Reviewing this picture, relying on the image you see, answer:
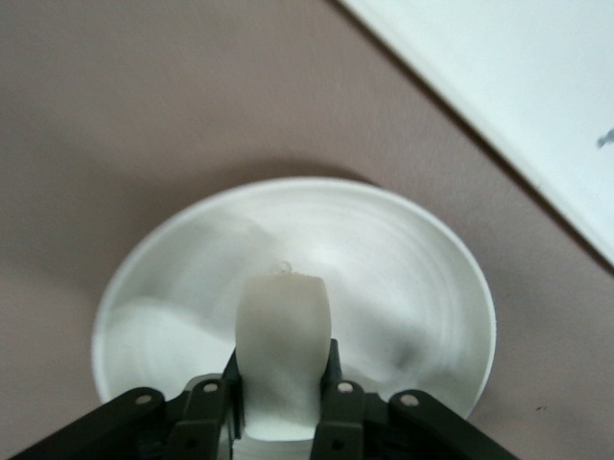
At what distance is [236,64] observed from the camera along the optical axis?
154 millimetres

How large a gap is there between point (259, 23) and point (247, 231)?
0.085 m

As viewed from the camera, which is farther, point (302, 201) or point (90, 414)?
point (302, 201)

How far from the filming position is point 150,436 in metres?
0.106

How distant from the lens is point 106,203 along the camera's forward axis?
0.555ft

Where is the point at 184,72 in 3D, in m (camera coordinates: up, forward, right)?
(0.067, 0.153, -0.052)

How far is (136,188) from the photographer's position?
0.552 ft

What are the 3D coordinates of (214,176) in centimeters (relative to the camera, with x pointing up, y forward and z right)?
(2.6, 17.0, -4.4)

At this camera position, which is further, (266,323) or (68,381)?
(68,381)

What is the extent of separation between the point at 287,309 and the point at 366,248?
0.067 meters

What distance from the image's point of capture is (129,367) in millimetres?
166

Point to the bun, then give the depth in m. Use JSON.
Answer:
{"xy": [285, 335], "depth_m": 0.125}

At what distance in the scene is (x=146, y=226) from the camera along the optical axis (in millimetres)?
175

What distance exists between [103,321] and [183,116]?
0.093 metres

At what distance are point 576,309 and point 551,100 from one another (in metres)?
0.125

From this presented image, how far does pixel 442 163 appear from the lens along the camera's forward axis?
6.99 inches

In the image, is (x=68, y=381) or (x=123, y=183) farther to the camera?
(x=68, y=381)

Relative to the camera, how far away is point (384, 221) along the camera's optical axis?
0.174 meters
